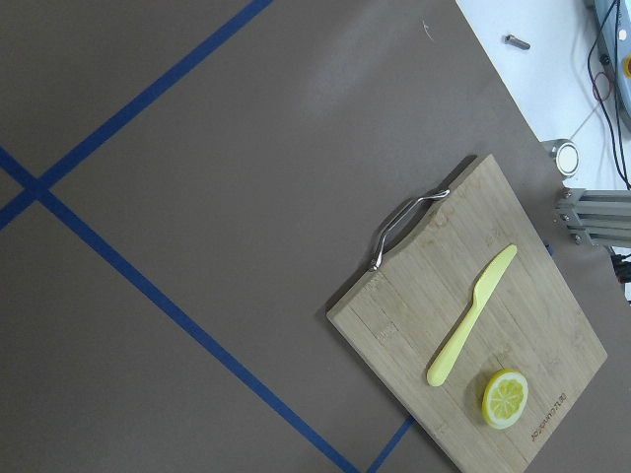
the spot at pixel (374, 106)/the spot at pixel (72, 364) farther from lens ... The spot at pixel (374, 106)
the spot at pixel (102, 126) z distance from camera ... 336 mm
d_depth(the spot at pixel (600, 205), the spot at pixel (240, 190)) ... 106 mm
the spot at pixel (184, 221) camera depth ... 367 mm
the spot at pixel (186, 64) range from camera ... 356 mm
